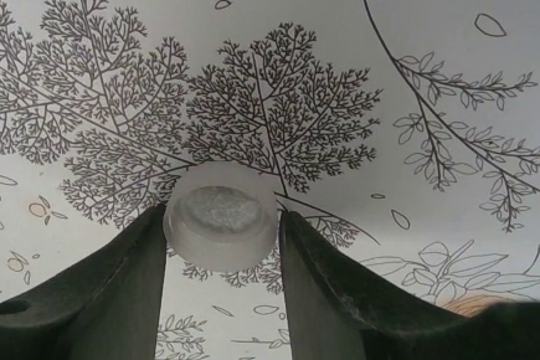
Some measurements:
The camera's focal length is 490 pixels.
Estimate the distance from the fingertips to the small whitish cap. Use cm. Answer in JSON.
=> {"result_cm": 0.5}
